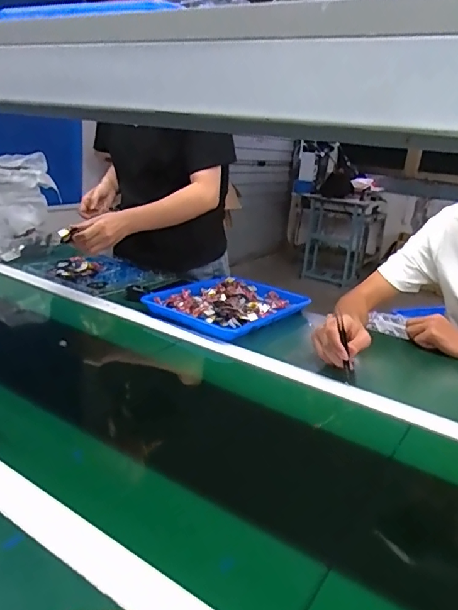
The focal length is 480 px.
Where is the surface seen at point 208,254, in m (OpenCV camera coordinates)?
(-0.052, -0.129, 1.207)

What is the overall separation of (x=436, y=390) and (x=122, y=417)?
93.7 cm

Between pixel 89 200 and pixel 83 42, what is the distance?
0.92 meters

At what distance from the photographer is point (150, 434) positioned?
58.89 inches

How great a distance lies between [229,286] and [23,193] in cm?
73.0

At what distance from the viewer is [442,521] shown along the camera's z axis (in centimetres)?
93.1

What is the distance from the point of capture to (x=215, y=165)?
1.06 m

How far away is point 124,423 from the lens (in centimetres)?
147.7

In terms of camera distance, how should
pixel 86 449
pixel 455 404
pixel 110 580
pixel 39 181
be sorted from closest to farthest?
pixel 110 580, pixel 86 449, pixel 455 404, pixel 39 181

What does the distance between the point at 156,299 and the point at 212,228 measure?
0.29 meters

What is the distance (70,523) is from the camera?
44.0cm

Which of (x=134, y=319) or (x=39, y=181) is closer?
(x=134, y=319)

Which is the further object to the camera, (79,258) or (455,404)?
(79,258)

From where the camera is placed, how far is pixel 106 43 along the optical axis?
0.29 meters

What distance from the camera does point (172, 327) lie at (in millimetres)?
888

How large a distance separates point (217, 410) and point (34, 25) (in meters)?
1.26

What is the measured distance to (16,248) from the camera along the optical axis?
1193mm

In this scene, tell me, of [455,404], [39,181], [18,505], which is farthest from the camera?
[39,181]

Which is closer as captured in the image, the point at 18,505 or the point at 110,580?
the point at 110,580

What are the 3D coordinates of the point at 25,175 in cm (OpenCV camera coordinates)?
(-58.0, -36.8, 135.6)

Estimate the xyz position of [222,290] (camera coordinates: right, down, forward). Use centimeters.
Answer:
(-1.4, -3.1, 103.9)

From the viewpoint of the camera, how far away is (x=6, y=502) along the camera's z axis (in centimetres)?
46.2

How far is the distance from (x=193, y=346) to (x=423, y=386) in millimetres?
446
